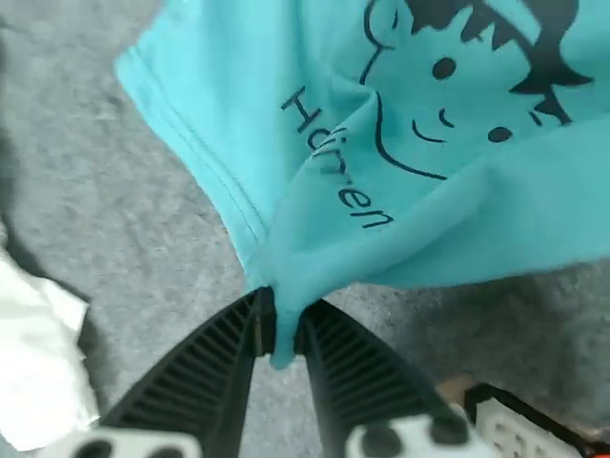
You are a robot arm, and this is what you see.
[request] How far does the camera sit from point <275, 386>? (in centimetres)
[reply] 23.6 centimetres.
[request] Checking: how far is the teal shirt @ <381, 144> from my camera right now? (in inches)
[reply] 7.7 inches.
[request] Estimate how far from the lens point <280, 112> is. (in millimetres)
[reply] 203 millimetres.
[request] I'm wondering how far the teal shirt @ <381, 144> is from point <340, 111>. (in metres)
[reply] 0.025 metres.
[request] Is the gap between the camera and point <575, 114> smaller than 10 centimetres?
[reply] No.
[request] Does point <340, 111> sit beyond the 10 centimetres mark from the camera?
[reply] Yes.
